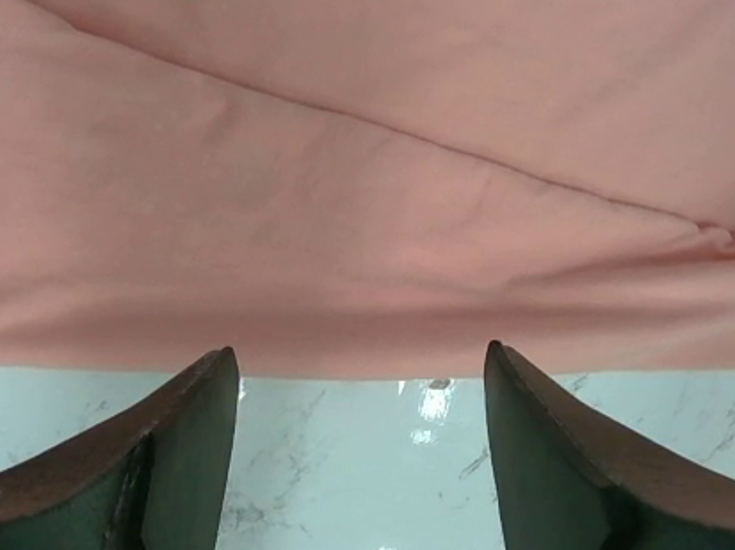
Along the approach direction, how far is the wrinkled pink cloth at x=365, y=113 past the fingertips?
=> The wrinkled pink cloth at x=365, y=113: 14.0 centimeters.
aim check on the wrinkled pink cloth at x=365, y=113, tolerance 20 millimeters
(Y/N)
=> N
